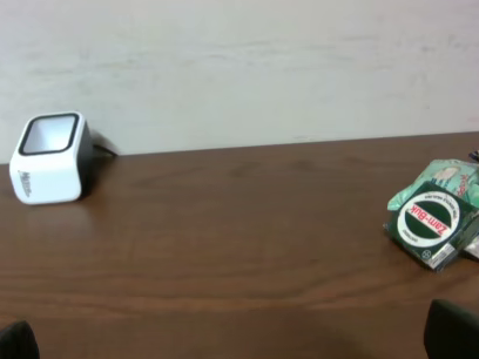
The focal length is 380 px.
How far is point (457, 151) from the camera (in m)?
0.541
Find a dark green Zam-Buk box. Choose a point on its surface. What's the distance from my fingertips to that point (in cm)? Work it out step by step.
Where the fingertips would meet: pixel (219, 346), depth ≈ 9.5 cm
Dark green Zam-Buk box: pixel (436, 224), depth ≈ 33.6 cm
Forward = object depth − fingertip depth = 33.6 − 9.5 = 24.1 cm
Right of the fingertips ≈ 19.2 cm
Down from the fingertips ≈ -1.8 cm
Straight-line distance = √(forward² + right² + down²) = √(24.1² + 19.2² + (-1.8)²) = 30.9 cm
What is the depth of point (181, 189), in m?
0.511
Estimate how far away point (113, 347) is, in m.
0.297
